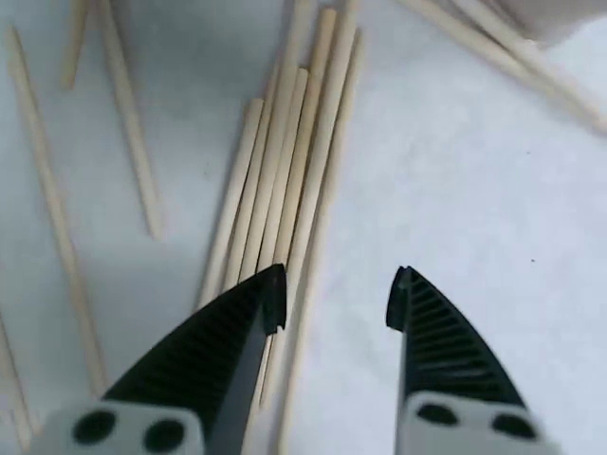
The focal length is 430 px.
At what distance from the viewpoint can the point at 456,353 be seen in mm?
95

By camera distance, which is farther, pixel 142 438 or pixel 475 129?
pixel 475 129

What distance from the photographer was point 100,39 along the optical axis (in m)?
0.155

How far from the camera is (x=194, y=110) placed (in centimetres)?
16.0

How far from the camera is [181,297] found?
179 millimetres

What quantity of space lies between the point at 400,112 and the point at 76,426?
137 mm

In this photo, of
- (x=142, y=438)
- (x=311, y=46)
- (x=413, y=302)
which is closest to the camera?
(x=142, y=438)

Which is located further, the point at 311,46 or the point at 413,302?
the point at 311,46

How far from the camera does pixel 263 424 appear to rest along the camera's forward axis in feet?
0.633

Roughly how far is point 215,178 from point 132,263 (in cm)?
5.0

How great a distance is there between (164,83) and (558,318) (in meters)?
0.182

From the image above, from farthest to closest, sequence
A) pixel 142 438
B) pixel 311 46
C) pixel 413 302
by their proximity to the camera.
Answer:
pixel 311 46 → pixel 413 302 → pixel 142 438

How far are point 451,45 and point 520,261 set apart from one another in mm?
88

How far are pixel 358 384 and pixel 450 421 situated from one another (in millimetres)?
118

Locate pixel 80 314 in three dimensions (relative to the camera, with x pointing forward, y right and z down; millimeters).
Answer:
(181, -98, 36)

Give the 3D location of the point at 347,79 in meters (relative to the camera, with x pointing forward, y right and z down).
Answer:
(0.158, 0.013, -0.055)

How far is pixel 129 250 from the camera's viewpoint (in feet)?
0.571

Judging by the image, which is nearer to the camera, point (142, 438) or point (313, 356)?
point (142, 438)

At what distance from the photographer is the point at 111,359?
0.186 meters

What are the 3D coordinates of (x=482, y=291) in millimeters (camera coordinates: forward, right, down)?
(176, 70, 26)

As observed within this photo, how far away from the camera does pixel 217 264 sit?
0.570ft

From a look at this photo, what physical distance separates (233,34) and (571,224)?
0.484 ft

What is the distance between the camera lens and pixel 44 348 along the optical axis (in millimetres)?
185
